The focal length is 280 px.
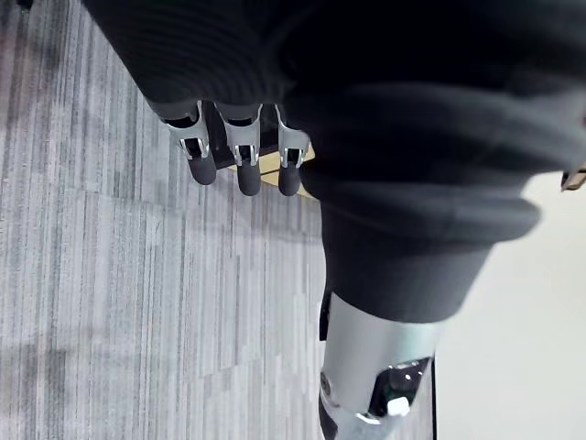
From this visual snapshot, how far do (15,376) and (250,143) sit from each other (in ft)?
2.093

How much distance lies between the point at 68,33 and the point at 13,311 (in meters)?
0.552

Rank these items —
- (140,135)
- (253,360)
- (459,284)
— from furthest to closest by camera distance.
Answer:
1. (253,360)
2. (140,135)
3. (459,284)

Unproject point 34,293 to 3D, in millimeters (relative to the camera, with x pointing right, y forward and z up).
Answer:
(-483, 496, -118)

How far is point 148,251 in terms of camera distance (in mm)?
665

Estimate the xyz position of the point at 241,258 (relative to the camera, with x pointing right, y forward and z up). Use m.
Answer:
(-0.192, 0.894, -0.098)

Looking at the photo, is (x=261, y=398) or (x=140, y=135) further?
(x=261, y=398)

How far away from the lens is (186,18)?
2.26 inches

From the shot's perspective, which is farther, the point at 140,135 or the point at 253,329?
the point at 253,329

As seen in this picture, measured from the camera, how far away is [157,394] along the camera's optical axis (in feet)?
2.154

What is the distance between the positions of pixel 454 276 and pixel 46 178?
2.297ft

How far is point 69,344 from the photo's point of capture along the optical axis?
0.531 metres

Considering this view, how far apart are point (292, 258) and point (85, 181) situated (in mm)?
707

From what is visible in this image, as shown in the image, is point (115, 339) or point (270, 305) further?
point (270, 305)

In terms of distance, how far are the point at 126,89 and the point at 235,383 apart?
853mm

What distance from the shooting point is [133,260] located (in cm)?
63.6

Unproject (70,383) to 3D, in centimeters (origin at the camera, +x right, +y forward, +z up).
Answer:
(-44.4, 52.8, -29.9)

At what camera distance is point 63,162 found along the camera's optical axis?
544 mm

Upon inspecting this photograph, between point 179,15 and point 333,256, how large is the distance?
0.064m

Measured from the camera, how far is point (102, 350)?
574 mm

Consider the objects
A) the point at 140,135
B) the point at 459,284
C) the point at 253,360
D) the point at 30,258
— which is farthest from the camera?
the point at 253,360

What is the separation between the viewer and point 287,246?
3.557 ft

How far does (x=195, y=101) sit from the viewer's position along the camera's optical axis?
0.328 ft
